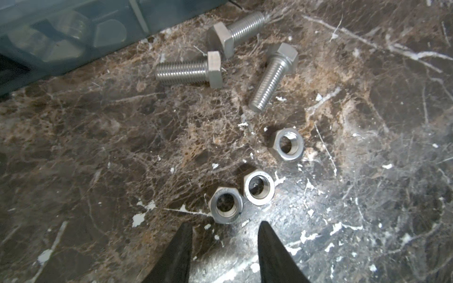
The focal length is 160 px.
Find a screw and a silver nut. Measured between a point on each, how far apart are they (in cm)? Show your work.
Screw: pixel (282, 53), depth ≈ 12.0 cm
Silver nut: pixel (290, 133), depth ≈ 12.6 cm
Offset across the image ≈ 5.7 cm
Depth offset = 12.6 - 12.0 = 0.6 cm
Total distance = √(offset across the image² + depth offset²) = √(5.7² + 0.6²) = 5.7 cm
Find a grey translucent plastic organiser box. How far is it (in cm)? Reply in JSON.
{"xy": [55, 34], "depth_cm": 9.3}
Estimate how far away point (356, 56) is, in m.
0.15
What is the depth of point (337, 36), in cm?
15.5
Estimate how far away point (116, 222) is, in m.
0.12
